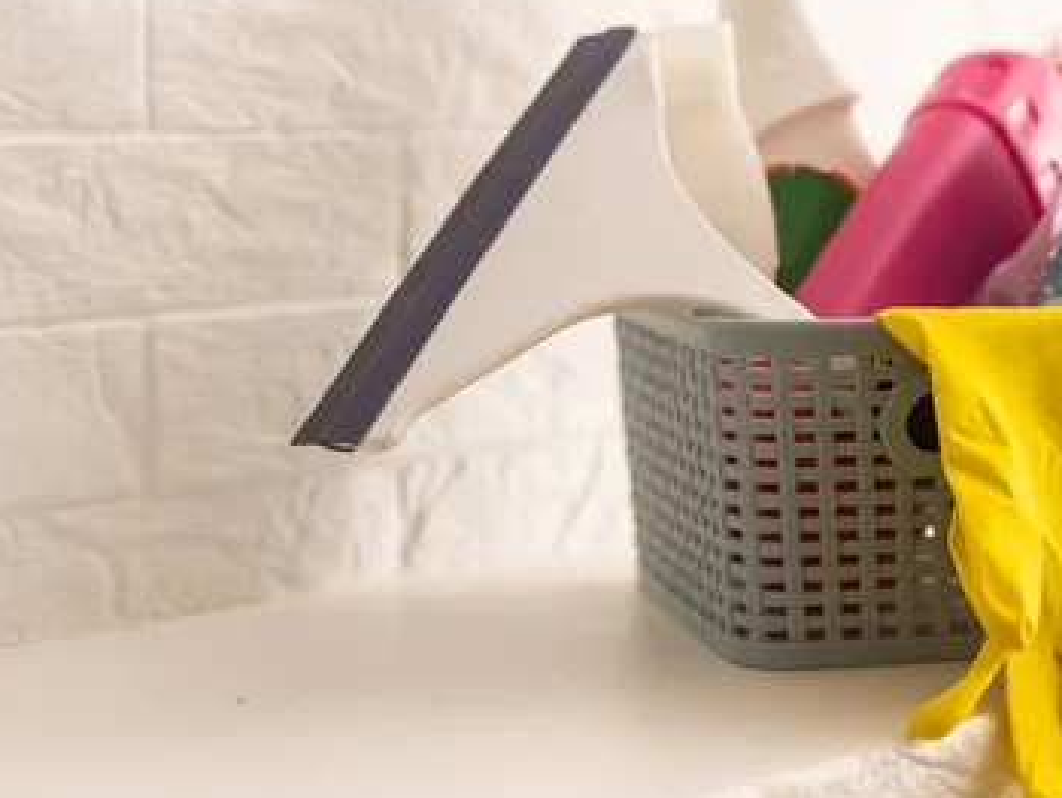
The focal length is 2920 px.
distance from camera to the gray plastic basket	107.9 centimetres
